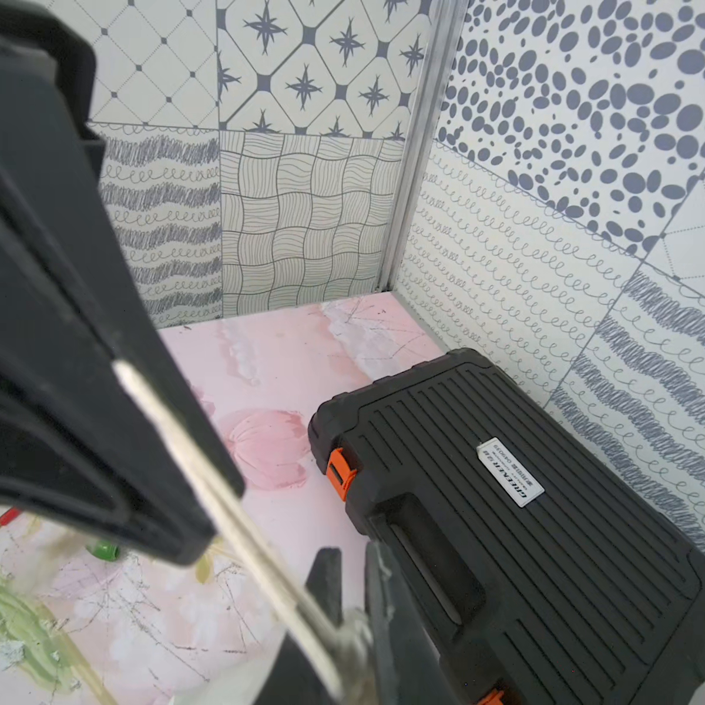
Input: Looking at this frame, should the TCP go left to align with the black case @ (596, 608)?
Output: No.
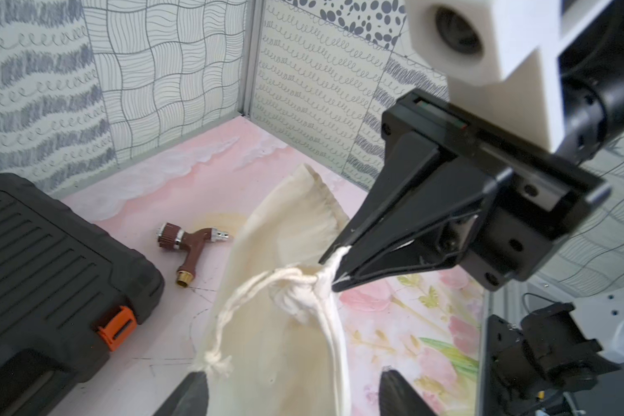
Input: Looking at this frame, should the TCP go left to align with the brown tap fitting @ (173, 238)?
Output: Yes.
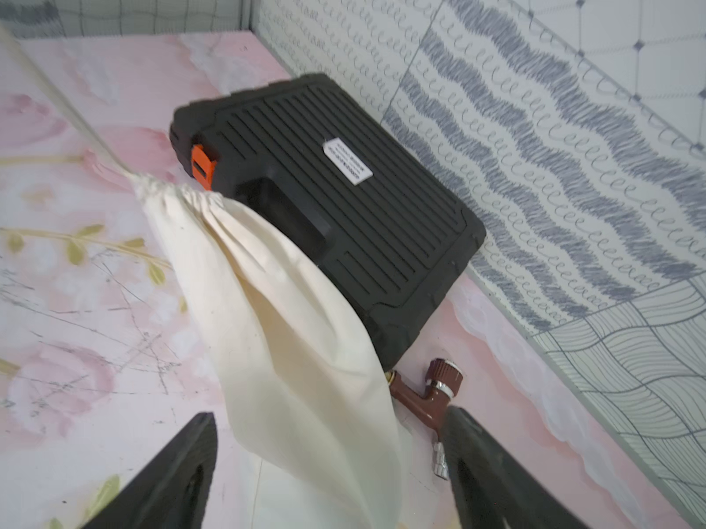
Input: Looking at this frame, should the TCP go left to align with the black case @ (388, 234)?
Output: No.
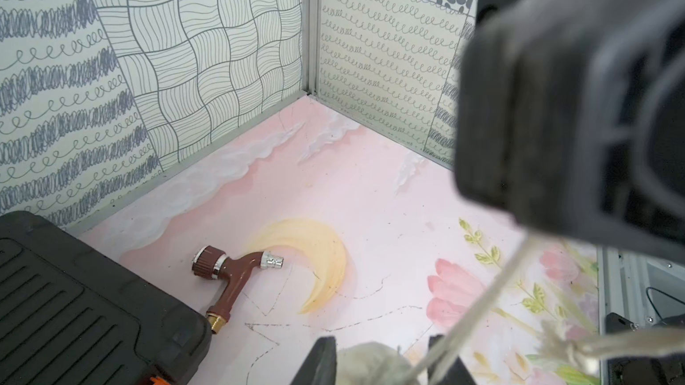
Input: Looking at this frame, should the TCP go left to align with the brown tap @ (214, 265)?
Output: Yes.
